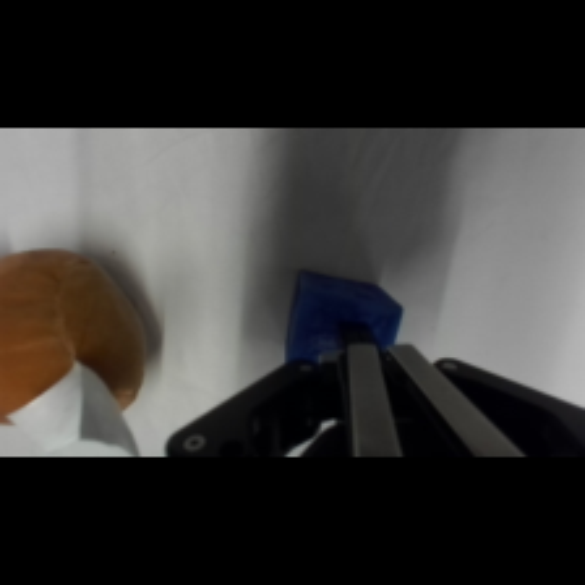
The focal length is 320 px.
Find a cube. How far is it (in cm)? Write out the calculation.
Location: (338, 312)
Edges: (290, 316), (397, 326)
Size in pixels = sqrt((397 - 290)^2 + (326 - 316)^2) = 107 px
Physical size: about 5.5 cm
Distance from the camera = focal length * physical size / size in pixels = 320 * 5.5 / 107 = 16.4 cm
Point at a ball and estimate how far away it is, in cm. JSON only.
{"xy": [66, 319], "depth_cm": 15.2}
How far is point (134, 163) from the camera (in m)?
0.195
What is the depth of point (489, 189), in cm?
20.1
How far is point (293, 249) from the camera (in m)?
0.207
